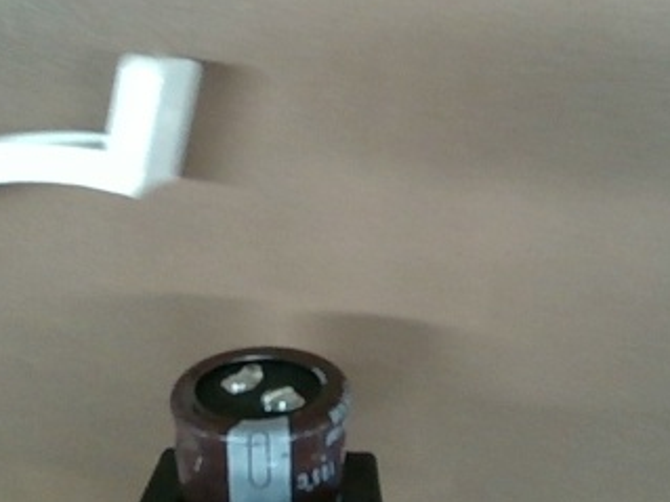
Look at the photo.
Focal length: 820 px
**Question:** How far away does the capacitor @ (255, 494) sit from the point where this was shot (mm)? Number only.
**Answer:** 129

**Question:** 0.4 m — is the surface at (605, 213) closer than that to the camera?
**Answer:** yes

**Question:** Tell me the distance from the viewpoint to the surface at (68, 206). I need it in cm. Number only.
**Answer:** 17.5

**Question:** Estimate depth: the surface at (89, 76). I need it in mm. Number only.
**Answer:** 167

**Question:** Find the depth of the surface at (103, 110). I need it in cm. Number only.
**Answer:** 16.9

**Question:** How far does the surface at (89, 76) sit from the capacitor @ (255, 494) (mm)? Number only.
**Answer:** 92

